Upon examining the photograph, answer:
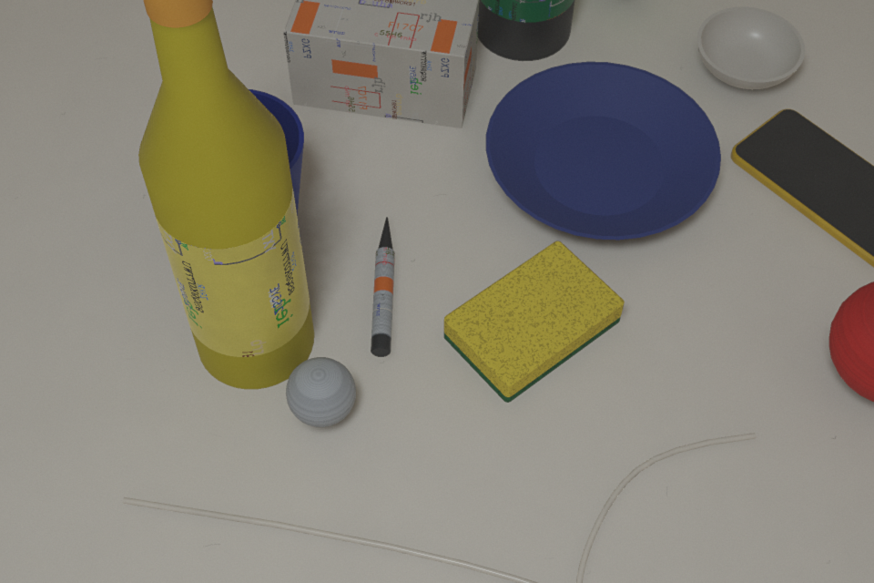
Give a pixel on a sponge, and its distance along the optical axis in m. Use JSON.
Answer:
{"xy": [533, 320], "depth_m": 0.740}

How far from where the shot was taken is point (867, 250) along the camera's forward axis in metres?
0.792

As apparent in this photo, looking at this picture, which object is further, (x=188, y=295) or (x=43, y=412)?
(x=43, y=412)

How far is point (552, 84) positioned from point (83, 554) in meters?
0.461

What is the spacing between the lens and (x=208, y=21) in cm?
52.4

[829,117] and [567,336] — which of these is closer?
[567,336]

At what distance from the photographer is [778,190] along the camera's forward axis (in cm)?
82.3

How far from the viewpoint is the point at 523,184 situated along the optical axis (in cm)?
81.8

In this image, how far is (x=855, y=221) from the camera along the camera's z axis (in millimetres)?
806

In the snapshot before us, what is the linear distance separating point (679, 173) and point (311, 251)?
0.872ft

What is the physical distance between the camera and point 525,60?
0.902 metres

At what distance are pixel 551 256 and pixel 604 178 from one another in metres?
0.097

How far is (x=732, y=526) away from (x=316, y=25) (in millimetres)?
435

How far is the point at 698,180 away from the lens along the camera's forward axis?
32.01 inches

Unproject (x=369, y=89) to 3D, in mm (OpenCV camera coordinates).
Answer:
(-49, -146, 846)

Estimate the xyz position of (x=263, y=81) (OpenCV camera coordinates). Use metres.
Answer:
(-0.132, -0.160, 0.888)

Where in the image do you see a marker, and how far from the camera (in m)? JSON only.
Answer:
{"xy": [383, 295], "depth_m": 0.763}

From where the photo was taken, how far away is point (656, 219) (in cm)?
79.5
